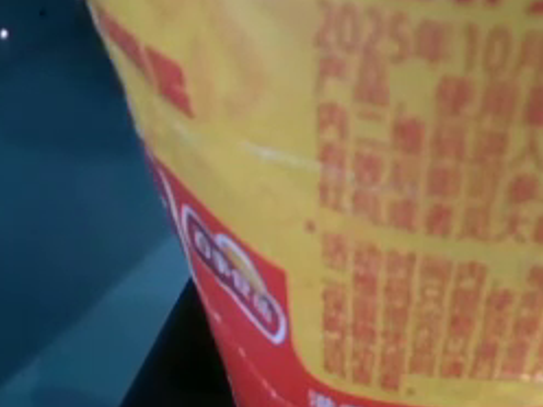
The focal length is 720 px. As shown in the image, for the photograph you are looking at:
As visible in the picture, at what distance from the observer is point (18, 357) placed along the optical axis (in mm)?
281

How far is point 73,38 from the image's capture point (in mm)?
417

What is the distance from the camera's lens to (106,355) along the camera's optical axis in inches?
11.14

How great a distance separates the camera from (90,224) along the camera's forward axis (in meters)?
0.327

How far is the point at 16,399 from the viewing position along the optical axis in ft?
0.882

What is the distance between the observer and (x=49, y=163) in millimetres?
350

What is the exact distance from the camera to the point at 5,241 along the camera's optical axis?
31.8cm

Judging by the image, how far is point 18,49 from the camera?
0.404 metres

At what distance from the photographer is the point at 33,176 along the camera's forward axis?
13.56 inches

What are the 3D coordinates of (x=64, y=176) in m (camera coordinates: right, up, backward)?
(-0.095, 0.013, -0.345)
